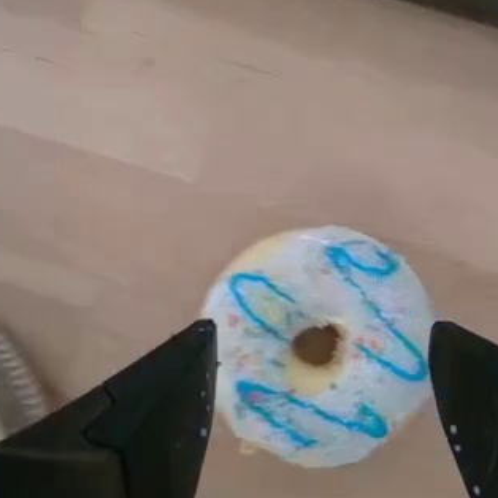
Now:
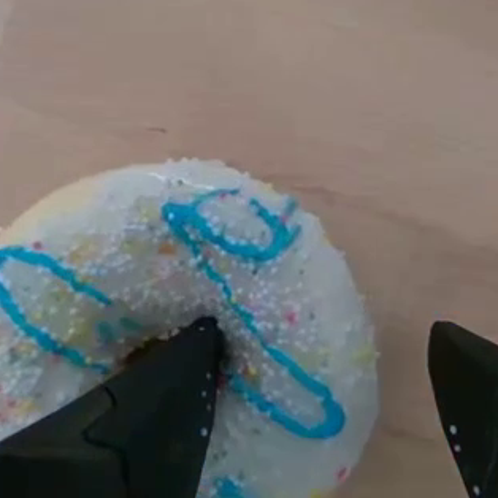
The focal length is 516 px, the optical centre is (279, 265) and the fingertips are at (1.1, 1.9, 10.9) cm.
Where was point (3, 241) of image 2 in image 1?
[237, 269]
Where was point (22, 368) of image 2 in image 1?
[251, 339]
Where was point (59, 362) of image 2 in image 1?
[268, 336]
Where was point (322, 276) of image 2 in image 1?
[415, 288]
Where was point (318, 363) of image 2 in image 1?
[417, 339]
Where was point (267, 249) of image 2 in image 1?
[384, 270]
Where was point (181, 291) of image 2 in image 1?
[335, 295]
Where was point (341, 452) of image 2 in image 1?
[426, 389]
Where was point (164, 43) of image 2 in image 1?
[302, 150]
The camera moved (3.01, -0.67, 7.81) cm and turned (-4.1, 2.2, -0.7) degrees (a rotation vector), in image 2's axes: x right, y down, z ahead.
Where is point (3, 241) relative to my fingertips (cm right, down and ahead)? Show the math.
Match in image 1: (237, 269)
Lens distortion: small
With the camera's turn undone = (237, 269) rotated by (4.1, -2.2, 0.7) degrees = (217, 231)
Shift in x = 217 − 3 = 214 px
Pixels from centre = 217 − 279 = -62 px
Depth = (focal length × move right − pixels from centre × move ahead) / shift = (516 × 3.01 − (-62) × 7.81) / 214 = (1553.16 − (-484.22)) / 214 = 2037.38 / 214 = 9.5 cm
Right of the camera = (x − centre x) × depth / focal length = (3 − 279) × 9.5 / 516 = -5.1 cm
Down from the camera = (y − centre y) × depth / focal length = (241 − 265) × 9.5 / 516 = -0.4 cm
From the fingertips = (right, down, depth) − fingertips = (-5.1, -0.4, 9.5) − (1.1, 1.9, 10.9) = (-6.2, -2.3, -1.4) cm
Between the fingers? no
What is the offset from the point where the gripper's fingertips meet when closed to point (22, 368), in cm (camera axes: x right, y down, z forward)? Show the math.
Match in image 1: (251, 339)
Lens distortion: small
With the camera's turn undone = (251, 339) rotated by (4.1, -2.2, 0.7) degrees = (231, 301)
Shift in x = 231 − 22 = 209 px
Pixels from centre = 231 − 279 = -48 px
Depth = (focal length × move right − pixels from centre × move ahead) / shift = (516 × 3.01 − (-48) × 7.81) / 209 = (1553.16 − (-374.88)) / 209 = 1928.04 / 209 = 9.2 cm
Right of the camera = (x − centre x) × depth / focal length = (22 − 279) × 9.2 / 516 = -4.6 cm
Down from the camera = (y − centre y) × depth / focal length = (368 − 265) × 9.2 / 516 = 1.8 cm
From the fingertips = (right, down, depth) − fingertips = (-4.6, 1.8, 9.2) − (1.1, 1.9, 10.9) = (-5.7, -0.1, -1.7) cm
Between the fingers? no
